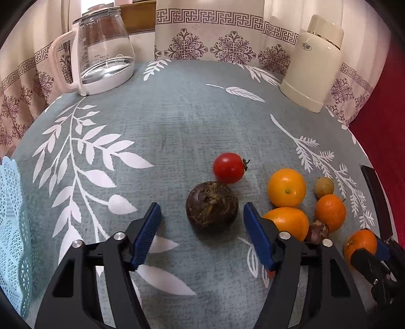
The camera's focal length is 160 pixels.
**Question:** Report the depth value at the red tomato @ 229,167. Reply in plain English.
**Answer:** The red tomato @ 229,167 sits about 5.3 inches away.

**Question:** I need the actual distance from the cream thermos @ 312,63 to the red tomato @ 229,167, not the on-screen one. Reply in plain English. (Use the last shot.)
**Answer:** Best guess: 12.5 inches.

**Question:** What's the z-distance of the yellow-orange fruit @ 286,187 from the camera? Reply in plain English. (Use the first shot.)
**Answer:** The depth is 4.4 inches.

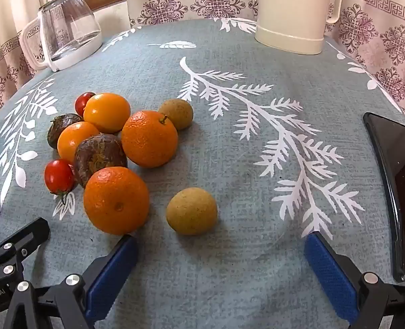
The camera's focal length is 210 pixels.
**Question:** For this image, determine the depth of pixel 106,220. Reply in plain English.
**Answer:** Estimated at 3.9 inches.

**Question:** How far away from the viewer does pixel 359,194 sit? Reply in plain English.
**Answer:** Maybe 4.5 inches.

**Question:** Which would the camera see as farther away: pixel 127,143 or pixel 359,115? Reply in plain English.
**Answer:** Pixel 359,115 lies farther out.

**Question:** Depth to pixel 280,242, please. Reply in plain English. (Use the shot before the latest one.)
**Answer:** Roughly 2.6 inches from the viewpoint.

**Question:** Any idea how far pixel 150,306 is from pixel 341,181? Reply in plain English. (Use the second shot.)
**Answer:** Around 5.8 inches, point to point.

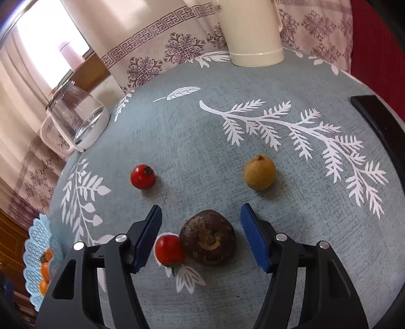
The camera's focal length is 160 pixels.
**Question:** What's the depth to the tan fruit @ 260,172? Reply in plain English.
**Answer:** 4.5 inches or so.

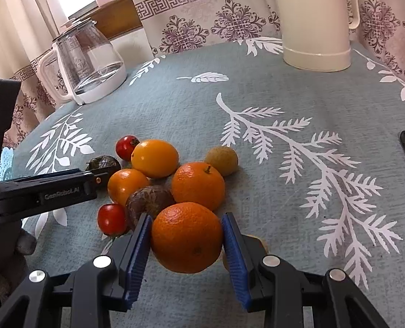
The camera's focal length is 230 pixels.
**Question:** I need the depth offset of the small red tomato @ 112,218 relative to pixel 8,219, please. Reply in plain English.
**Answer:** Roughly 2.7 inches farther from the camera.

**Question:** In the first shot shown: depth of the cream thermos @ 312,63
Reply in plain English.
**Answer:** I'd estimate 8.4 inches.

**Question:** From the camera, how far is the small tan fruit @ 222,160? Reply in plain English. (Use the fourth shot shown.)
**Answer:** Looks like 7.2 inches.

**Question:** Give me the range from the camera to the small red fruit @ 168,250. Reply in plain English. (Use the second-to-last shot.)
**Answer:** Roughly 4.2 inches from the viewpoint.

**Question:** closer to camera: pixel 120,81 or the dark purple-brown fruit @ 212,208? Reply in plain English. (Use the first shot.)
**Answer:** It's the dark purple-brown fruit @ 212,208.

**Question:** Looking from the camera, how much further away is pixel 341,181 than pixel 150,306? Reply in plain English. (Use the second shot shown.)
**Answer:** Pixel 341,181 sits 1.4 inches further back.

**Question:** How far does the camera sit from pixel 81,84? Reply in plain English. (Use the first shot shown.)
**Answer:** Estimated at 8.6 inches.

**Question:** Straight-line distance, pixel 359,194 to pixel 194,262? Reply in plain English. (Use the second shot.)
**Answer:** That's roughly 4.7 inches.

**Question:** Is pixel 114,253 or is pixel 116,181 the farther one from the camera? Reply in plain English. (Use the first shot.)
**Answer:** Pixel 116,181, it's more distant.

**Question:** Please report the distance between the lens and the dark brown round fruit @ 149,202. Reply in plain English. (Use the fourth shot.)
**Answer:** Its depth is about 6.3 inches.

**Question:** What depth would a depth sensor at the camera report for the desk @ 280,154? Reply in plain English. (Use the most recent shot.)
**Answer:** Around 7.7 inches.

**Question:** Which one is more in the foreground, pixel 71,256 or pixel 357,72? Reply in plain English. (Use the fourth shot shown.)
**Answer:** Pixel 71,256.

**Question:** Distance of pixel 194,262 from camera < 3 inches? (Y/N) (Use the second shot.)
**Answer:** N

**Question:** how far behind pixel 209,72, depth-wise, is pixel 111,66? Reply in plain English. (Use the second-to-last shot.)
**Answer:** by 2.4 inches

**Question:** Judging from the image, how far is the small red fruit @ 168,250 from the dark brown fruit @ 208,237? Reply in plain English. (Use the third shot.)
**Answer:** Somewhere around 1.3 inches.

